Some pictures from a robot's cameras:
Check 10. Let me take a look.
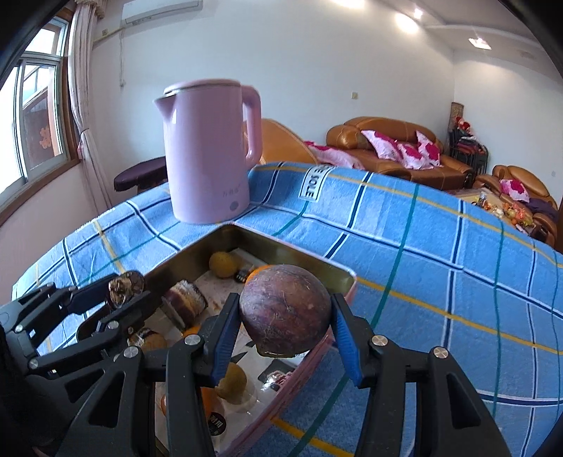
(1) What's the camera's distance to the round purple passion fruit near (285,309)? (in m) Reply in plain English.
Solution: The camera is 0.09m from the round purple passion fruit near (285,309).
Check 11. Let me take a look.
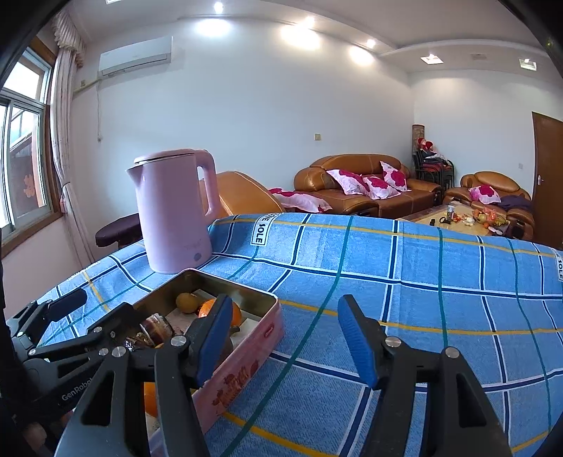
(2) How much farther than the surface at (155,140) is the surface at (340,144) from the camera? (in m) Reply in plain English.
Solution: 0.98m behind.
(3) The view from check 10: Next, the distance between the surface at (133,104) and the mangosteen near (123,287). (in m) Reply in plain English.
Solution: It comes to 2.15m.
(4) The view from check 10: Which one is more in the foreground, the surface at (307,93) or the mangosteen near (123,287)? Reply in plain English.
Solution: The mangosteen near (123,287) is in front.
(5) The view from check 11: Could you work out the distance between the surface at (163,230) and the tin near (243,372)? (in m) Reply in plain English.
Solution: It comes to 0.27m.
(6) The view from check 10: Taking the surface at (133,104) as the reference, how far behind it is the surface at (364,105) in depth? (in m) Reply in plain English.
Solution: 0.82m, approximately.
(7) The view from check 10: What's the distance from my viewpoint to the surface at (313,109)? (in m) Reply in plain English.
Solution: Maybe 1.99m.
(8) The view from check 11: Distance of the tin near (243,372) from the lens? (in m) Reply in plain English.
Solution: That's 0.16m.
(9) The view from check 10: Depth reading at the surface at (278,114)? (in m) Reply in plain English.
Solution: 1.91m.
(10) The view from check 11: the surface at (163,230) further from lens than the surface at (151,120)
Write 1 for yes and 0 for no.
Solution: 0
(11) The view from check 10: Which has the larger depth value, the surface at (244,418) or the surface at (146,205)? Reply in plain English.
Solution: I think the surface at (146,205).
